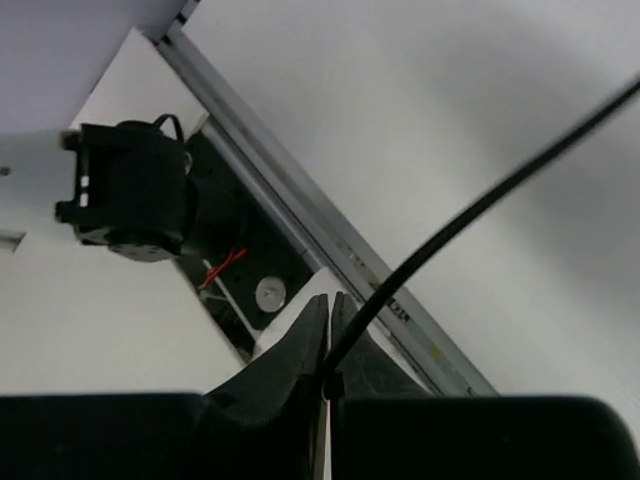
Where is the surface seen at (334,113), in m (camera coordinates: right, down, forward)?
(0.012, -0.101, 0.395)

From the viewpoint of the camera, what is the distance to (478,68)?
1.090 feet

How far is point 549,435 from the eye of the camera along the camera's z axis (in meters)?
0.030

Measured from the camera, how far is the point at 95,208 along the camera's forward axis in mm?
305

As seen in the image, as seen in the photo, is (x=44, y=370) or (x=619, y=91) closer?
(x=619, y=91)

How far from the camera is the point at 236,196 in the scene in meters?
0.418

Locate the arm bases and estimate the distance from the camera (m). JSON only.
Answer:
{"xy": [130, 194], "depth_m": 0.316}

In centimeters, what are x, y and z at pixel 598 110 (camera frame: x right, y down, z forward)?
(16.6, -7.7, 28.4)

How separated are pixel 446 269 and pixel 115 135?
23.0 centimetres

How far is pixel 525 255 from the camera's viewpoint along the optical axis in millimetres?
298

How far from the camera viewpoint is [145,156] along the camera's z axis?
1.067 ft

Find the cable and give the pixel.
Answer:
(508, 183)

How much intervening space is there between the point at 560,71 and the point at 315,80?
0.191 meters

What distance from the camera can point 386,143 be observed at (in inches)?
14.35

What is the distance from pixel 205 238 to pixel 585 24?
30.1cm

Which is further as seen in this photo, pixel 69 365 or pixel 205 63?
pixel 69 365

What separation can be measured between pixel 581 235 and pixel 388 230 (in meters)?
0.128

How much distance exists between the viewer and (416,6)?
0.366 meters

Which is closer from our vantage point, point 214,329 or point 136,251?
point 136,251
